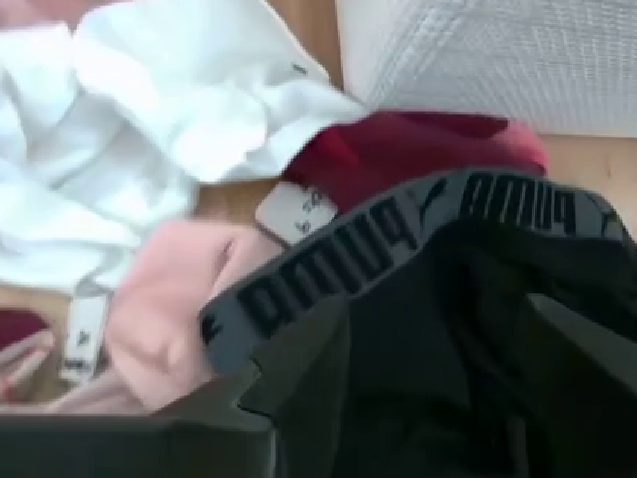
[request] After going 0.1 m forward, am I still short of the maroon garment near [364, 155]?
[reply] yep
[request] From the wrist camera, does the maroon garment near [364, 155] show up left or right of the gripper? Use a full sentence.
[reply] The maroon garment near [364, 155] lies to the gripper's left.
